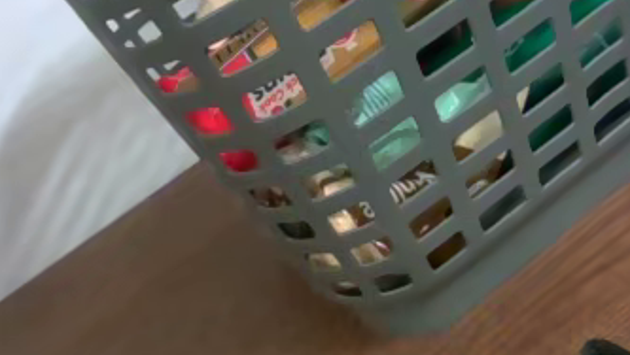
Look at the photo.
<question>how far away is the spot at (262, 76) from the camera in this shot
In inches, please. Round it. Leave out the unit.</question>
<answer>9</answer>
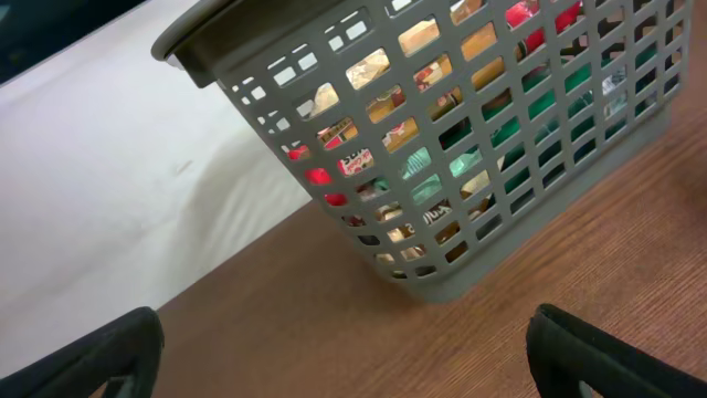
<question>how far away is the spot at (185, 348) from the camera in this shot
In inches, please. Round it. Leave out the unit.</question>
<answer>19</answer>
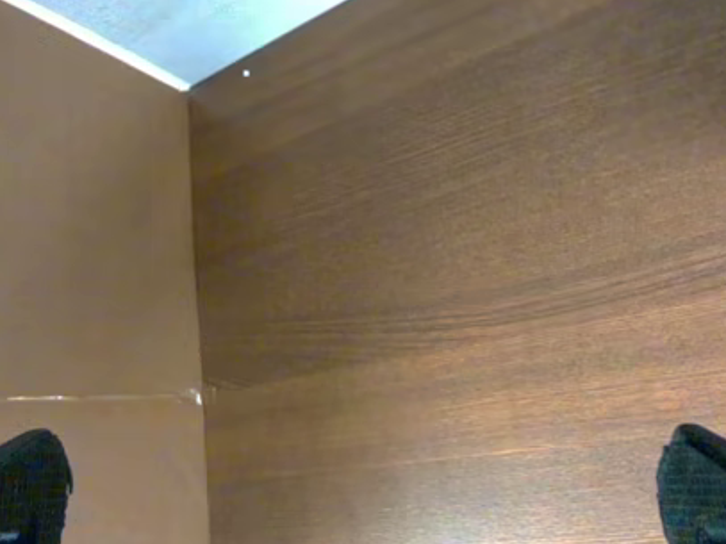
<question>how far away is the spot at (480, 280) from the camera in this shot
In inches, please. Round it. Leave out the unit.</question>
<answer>21</answer>
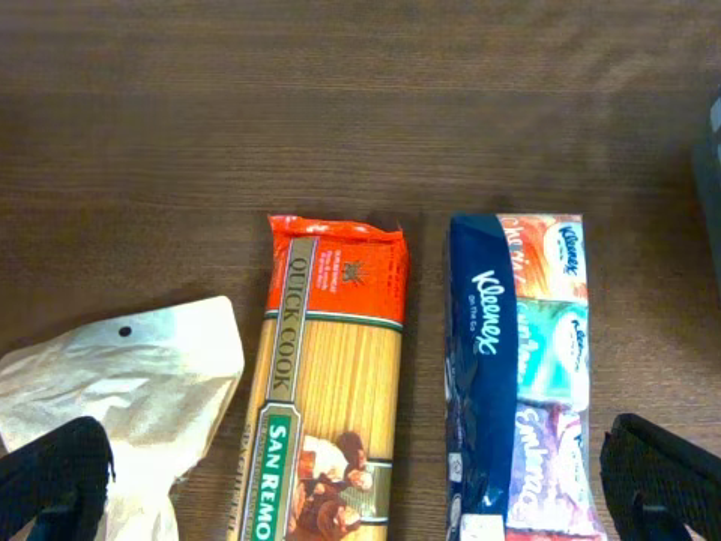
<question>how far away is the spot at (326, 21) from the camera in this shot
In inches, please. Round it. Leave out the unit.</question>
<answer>16</answer>
